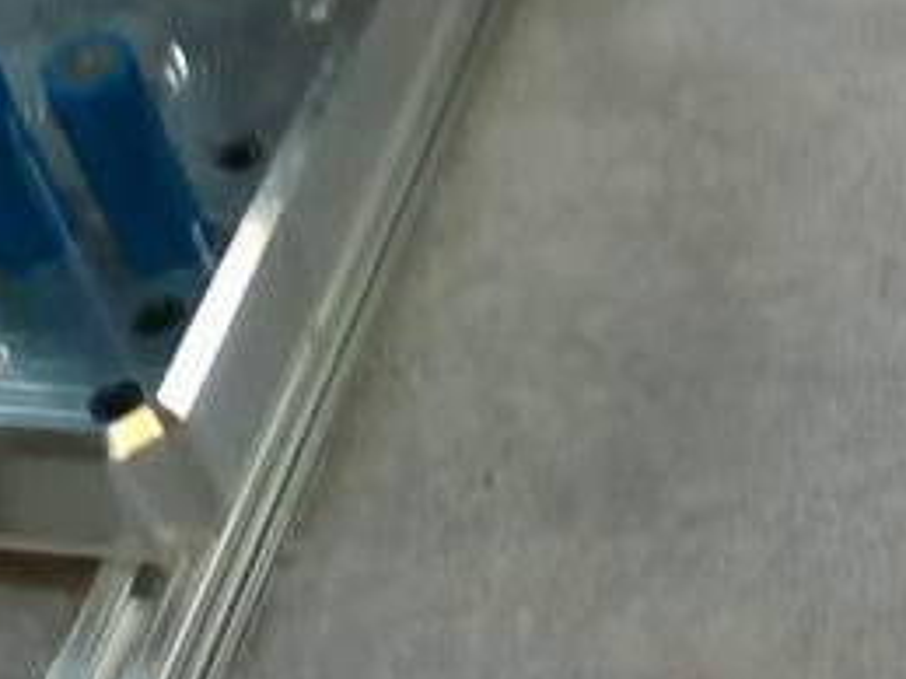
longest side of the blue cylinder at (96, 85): 1.9 inches
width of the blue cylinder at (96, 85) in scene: 0.7 inches
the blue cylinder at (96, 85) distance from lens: 15.2 inches
